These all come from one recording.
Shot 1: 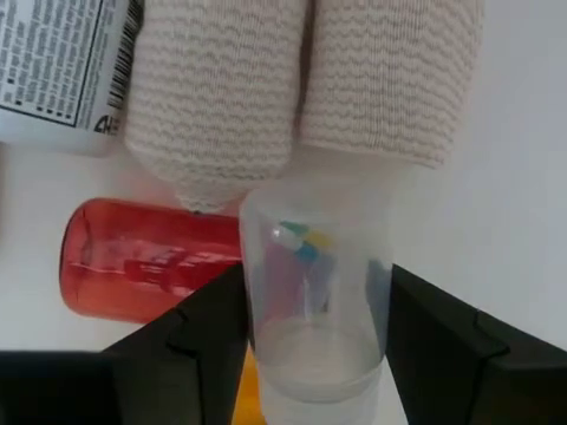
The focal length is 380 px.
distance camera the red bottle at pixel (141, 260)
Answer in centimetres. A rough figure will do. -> 12 cm.
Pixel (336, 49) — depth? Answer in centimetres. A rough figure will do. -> 10 cm.
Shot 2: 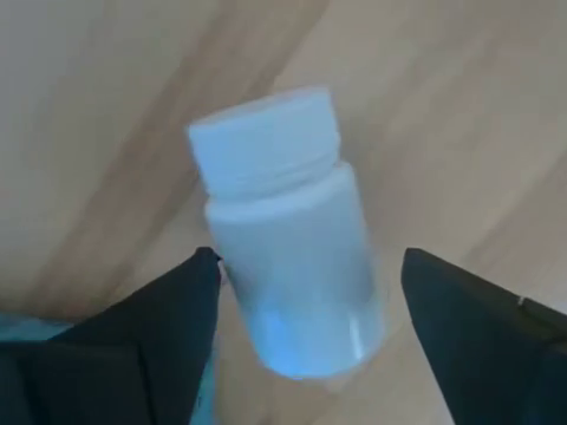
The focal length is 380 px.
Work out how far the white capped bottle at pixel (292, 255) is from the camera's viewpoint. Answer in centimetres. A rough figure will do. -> 9 cm.
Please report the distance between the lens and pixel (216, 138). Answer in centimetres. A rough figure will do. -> 8 cm.
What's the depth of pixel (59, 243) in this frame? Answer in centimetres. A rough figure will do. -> 11 cm.
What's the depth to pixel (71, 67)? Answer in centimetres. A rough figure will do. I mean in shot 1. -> 9 cm.
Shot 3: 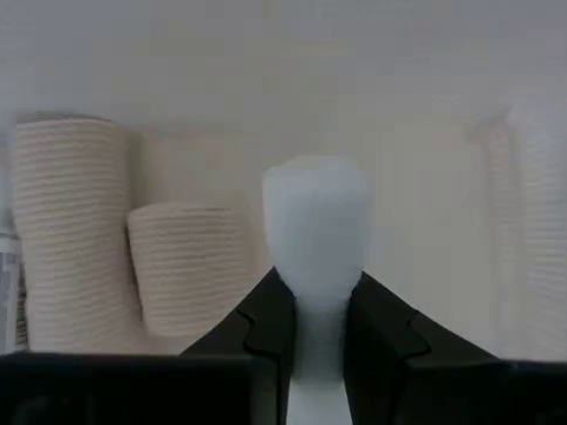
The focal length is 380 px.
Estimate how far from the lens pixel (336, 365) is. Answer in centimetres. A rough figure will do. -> 9 cm.
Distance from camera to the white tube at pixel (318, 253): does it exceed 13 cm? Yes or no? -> No.
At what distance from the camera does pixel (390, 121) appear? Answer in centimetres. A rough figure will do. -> 19 cm.
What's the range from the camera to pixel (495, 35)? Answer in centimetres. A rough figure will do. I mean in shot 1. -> 13 cm.
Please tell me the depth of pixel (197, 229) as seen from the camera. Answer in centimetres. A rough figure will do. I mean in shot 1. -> 12 cm.
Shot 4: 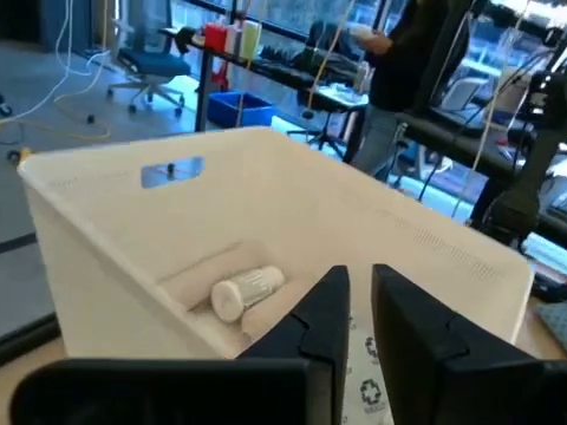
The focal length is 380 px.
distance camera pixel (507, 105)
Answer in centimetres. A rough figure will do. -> 124 cm.
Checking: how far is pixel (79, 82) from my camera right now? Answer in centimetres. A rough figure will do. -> 370 cm.
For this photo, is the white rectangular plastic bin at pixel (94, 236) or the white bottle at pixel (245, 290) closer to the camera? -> The white rectangular plastic bin.
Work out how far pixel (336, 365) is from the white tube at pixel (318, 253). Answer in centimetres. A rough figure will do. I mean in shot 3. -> 3 cm.
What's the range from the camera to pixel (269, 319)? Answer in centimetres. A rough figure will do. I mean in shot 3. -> 7 cm.
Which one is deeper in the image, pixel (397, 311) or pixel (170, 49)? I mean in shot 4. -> Pixel (170, 49).
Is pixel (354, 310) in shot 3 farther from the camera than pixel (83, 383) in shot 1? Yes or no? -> Yes.
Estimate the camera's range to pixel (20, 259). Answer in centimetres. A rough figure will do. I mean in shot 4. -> 170 cm.
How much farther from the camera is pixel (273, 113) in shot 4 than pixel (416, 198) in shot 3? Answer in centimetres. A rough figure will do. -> 353 cm.
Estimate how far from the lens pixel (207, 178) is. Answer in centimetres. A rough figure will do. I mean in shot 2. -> 9 cm.
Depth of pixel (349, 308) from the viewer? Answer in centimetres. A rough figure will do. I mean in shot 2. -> 9 cm.
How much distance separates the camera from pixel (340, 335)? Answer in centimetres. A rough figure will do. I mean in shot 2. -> 9 cm.
